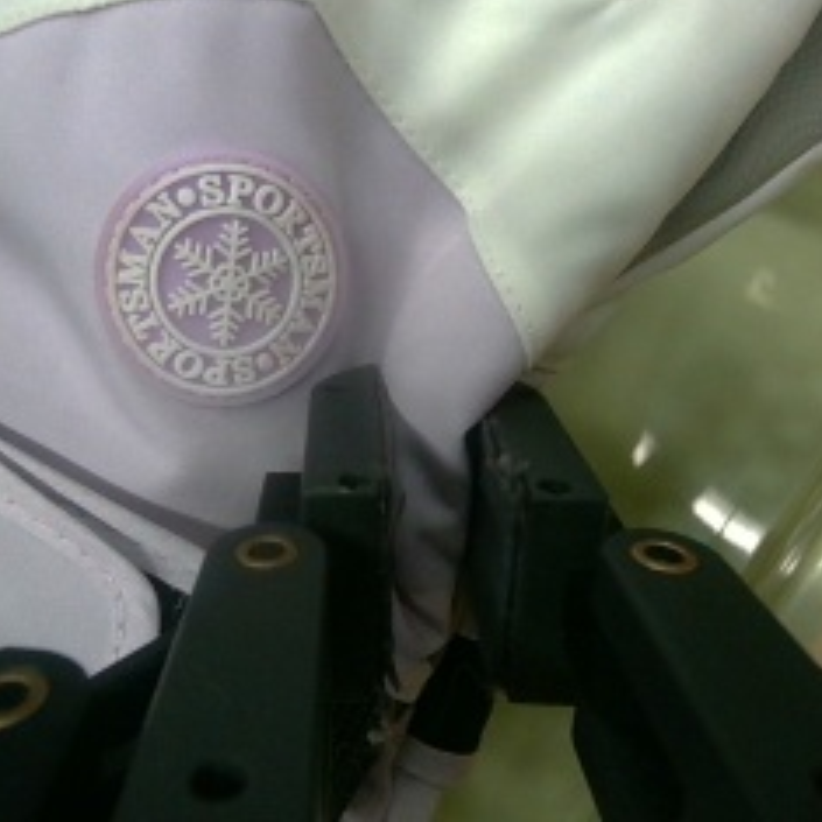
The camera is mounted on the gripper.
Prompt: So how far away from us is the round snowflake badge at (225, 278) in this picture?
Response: 9.2 centimetres

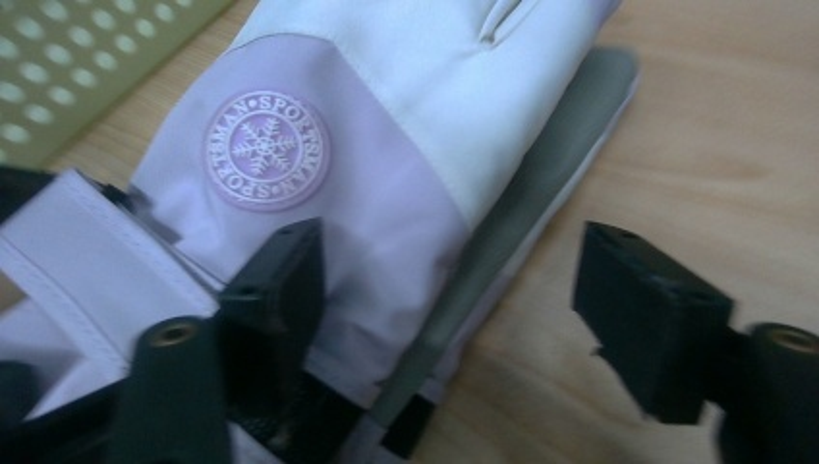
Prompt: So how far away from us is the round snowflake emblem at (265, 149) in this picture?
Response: 9.1 centimetres

